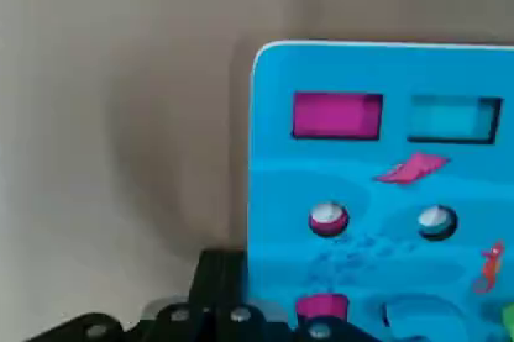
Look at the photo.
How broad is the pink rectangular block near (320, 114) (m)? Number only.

0.013

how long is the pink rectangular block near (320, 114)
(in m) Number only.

0.024

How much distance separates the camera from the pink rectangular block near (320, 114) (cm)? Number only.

13.3

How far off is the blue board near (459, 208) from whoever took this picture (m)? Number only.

0.138

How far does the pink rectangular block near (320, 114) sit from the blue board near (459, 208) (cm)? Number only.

4.9

